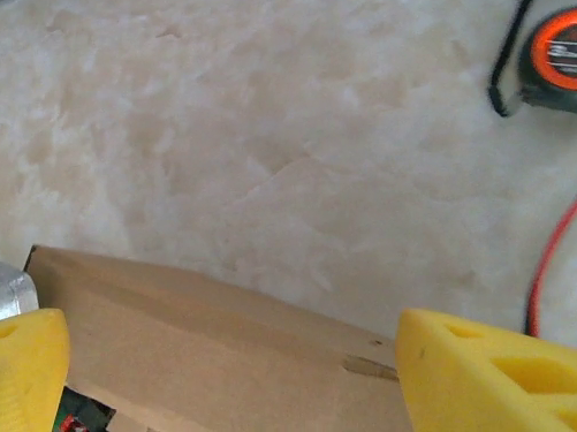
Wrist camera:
Prompt: Which half of the photo could be discarded by mistake without losing the tape measure at pixel (x=557, y=60), right or left?
1: left
2: right
Response: 1: left

Prompt: From the camera's point of view, which way should the gripper move to get away from the tape measure at pixel (x=557, y=60), right or left?
1: right
2: left
Response: 2: left

